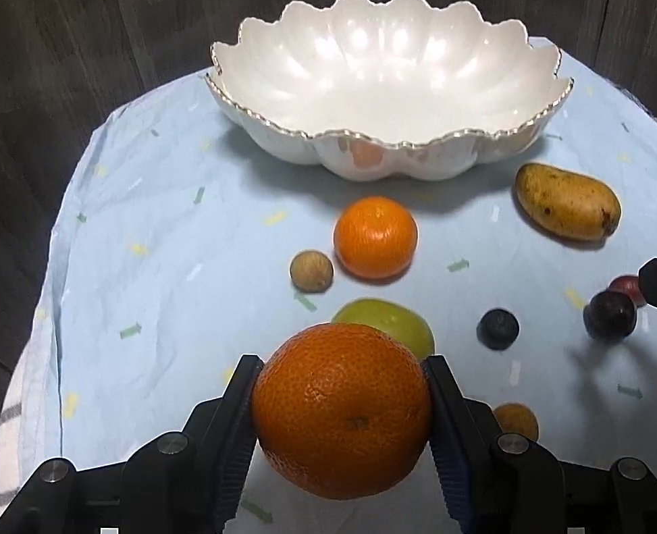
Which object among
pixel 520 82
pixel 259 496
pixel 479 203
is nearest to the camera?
pixel 259 496

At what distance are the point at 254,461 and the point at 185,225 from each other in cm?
15.9

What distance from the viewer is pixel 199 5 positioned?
42.3 cm

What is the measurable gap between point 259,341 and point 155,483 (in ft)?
0.47

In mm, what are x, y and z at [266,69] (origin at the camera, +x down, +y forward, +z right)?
(-175, 338, -56)

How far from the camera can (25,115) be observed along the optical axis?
1.136 ft

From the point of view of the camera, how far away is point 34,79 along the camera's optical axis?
33.2cm

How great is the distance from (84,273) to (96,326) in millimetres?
45

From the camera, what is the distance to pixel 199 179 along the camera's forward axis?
0.29 m

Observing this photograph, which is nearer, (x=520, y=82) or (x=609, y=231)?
(x=609, y=231)

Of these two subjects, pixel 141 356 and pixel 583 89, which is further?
pixel 583 89

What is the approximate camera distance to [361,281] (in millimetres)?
227

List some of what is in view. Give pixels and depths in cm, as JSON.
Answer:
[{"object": "light blue cloth", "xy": [158, 287], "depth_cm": 23.1}, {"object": "white scalloped bowl", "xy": [278, 132], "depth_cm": 22.4}, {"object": "dark plum", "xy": [609, 315], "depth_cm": 17.8}]

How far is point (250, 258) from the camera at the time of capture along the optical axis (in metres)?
0.24

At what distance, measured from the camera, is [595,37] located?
39.2cm

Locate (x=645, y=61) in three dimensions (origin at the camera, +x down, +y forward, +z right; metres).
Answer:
(-0.255, 0.357, 0.393)

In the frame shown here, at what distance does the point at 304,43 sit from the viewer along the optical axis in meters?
0.36

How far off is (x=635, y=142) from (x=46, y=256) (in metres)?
0.68
